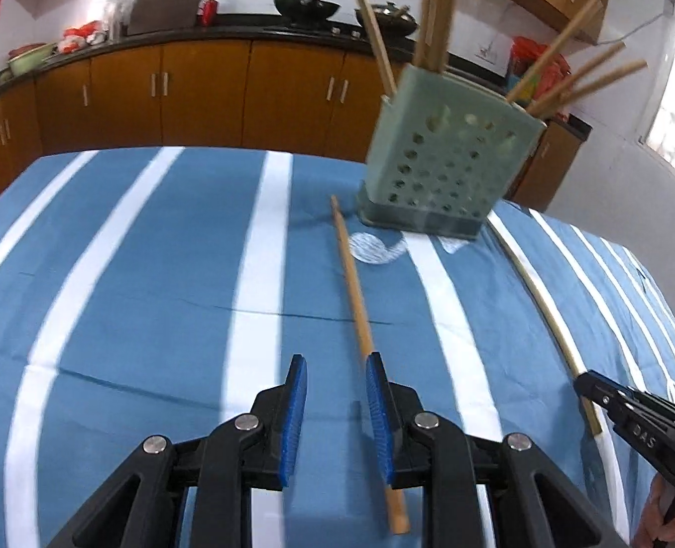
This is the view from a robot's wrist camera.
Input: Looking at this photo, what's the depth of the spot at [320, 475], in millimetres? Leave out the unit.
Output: 121
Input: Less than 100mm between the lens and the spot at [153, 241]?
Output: no
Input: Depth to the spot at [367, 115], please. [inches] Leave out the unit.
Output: 48.5
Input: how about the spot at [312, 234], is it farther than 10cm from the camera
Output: yes
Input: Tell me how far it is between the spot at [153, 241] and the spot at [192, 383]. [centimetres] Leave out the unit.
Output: 12.1
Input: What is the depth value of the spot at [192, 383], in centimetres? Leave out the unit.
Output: 13.9
